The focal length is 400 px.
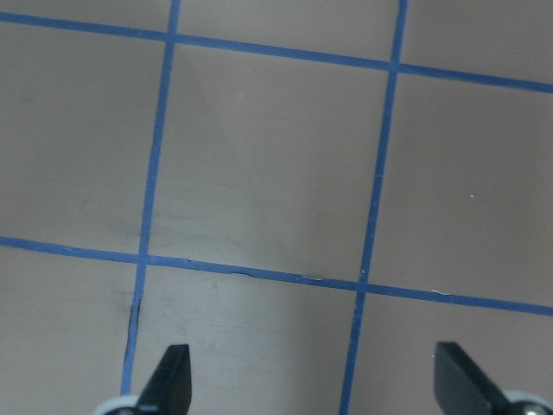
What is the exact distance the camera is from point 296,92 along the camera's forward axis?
1.406 ft

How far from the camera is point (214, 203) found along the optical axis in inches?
17.02

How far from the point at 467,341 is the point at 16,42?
58.6 cm

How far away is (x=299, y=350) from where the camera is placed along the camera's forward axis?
436 mm

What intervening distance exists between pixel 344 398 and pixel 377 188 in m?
0.232

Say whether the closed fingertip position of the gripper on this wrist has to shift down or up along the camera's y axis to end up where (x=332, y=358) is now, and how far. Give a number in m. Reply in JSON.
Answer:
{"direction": "down", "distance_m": 0.107}

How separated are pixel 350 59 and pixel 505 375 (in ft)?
1.259

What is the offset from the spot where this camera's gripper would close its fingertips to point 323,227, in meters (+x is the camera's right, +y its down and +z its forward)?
(0.035, -0.036, 0.272)

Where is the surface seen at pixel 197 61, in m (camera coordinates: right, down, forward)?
(-0.089, -0.155, 0.428)

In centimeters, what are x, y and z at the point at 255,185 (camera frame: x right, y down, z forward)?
(-2.7, -2.3, 43.2)

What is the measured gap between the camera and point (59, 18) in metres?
0.427

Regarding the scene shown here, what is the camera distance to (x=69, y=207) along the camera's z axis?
0.433 metres

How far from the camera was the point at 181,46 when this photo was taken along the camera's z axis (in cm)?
42.8

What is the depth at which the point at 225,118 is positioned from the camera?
1.410 ft

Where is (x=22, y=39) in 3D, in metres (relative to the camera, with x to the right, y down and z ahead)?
(-0.278, -0.180, 0.428)

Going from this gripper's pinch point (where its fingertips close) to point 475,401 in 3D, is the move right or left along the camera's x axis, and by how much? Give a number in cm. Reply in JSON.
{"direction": "right", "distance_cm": 4.4}

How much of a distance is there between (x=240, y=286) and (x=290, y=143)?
165mm

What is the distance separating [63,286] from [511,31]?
0.556 meters

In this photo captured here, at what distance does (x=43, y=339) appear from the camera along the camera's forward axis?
1.435ft

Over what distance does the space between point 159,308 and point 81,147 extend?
0.193 m

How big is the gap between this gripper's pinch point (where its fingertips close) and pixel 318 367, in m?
0.302

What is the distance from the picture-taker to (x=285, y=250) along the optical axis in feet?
1.422
